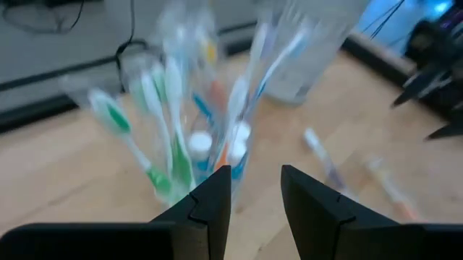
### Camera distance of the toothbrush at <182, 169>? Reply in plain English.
About 198 mm from the camera.

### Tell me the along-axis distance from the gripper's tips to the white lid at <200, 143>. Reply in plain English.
It's 111 mm.

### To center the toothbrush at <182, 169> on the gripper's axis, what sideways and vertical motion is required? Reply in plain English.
It's 53 mm to the left and 42 mm down in the gripper's frame.

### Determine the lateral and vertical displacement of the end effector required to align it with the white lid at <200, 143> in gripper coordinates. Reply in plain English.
The in-plane displacement from the gripper axis to the white lid at <200, 143> amounts to 42 mm to the left and 31 mm down.

